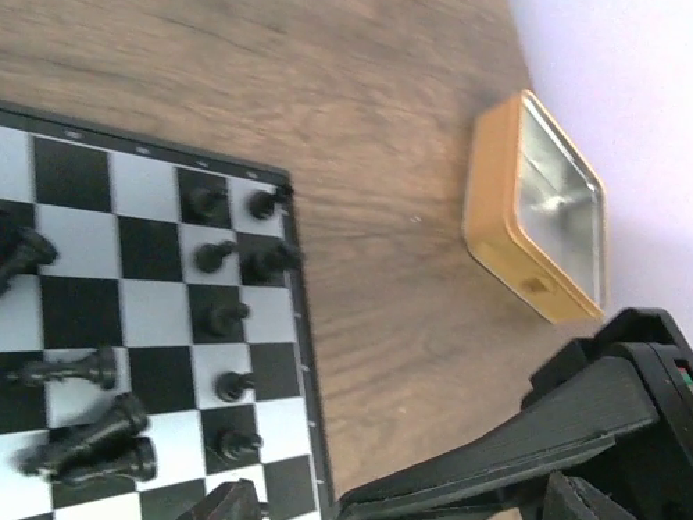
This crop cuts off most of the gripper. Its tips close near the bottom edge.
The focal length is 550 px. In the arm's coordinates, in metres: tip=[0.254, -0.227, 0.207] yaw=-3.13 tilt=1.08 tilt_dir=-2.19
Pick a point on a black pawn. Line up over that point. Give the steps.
Black pawn: at (35, 250)
Going straight down, the gripper lands at: (61, 514)
Gap right in the picture ≈ -0.033 m
Gap up in the picture ≈ 0.096 m
Picture right, in the arm's axes = (cos(yaw), sin(yaw)) = (cos(-3.13), sin(-3.13)) = (-1.000, -0.012)
Picture up, in the arm's axes = (-sin(yaw), cos(yaw)) = (0.012, -1.000)
Move = gap right · picture right + gap up · picture up = -0.033 · (-1.000, -0.012) + 0.096 · (0.012, -1.000) = (0.034, -0.096) m
Goal = tip + move = (0.254, -0.227) + (0.034, -0.096) = (0.288, -0.323) m
Length of the move = √(0.034² + (-0.096)²) = 0.102 m
Lined up already (within 0.02 m)? 0.102 ≥ 0.02, so no
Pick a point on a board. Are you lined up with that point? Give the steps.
Board: at (103, 189)
Going straight down, the gripper lands at: (61, 514)
Gap right in the picture ≈ -0.010 m (as if seen from straight overhead; perspective puts the point's pixel right of the landing spot)
Gap up in the picture ≈ 0.142 m
Picture right, in the arm's axes = (cos(yaw), sin(yaw)) = (cos(-3.13), sin(-3.13)) = (-1.000, -0.012)
Picture up, in the arm's axes = (-sin(yaw), cos(yaw)) = (0.012, -1.000)
Move = gap right · picture right + gap up · picture up = -0.010 · (-1.000, -0.012) + 0.142 · (0.012, -1.000) = (0.012, -0.142) m
Goal = tip + move = (0.254, -0.227) + (0.012, -0.142) = (0.266, -0.369) m
Length of the move = √(0.012² + (-0.142)²) = 0.143 m
Lined up (within 0.02 m)? 0.143 ≥ 0.02, so no
